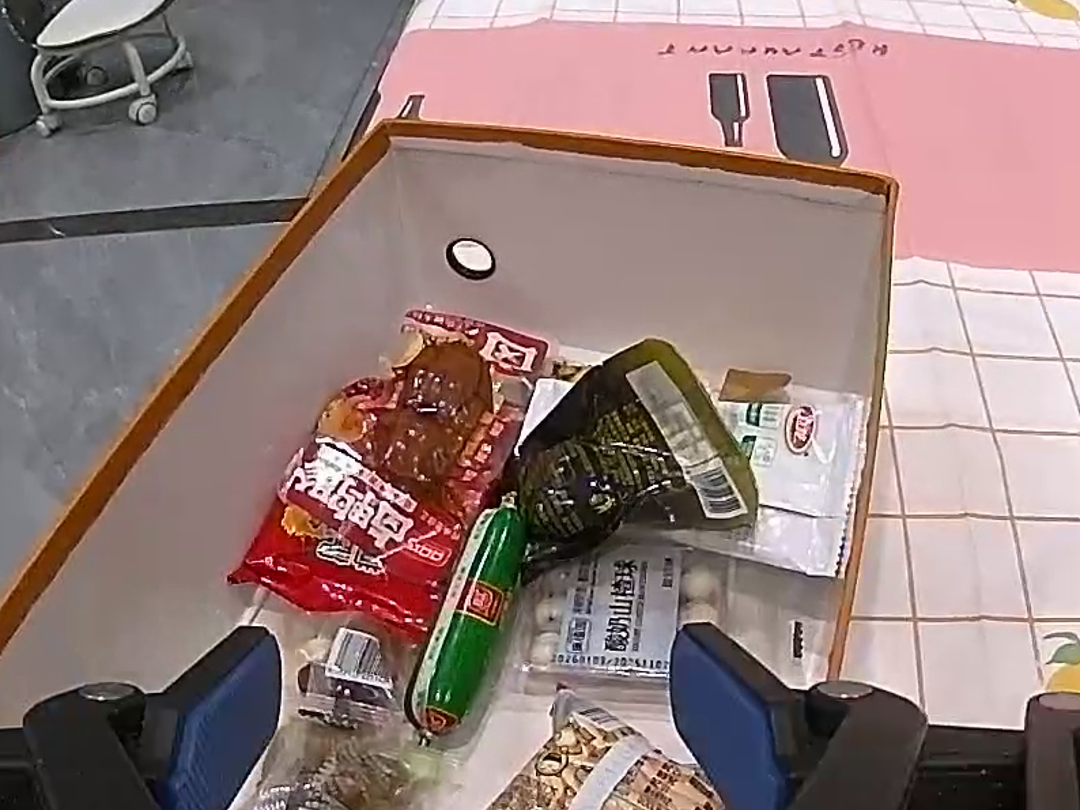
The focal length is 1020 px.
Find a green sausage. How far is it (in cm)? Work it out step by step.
Position in the image: (471, 620)
Opposite edges: (427, 735), (518, 505)
Span in pixels = √((518 - 427)² + (735 - 505)²) = 247 px
True span ≈ 8.7 cm
Distance from the camera = focal length × true span / span in pixels = 1020 × 8.7 / 247 = 35.9 cm
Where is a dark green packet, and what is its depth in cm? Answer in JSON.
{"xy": [620, 456], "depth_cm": 35.2}
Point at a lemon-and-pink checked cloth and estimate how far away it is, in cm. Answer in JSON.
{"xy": [988, 150], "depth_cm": 55.6}
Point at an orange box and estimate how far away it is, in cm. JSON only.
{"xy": [614, 159], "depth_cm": 38.8}
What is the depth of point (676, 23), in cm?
71.1
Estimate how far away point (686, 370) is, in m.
0.349
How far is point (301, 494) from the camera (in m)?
0.354
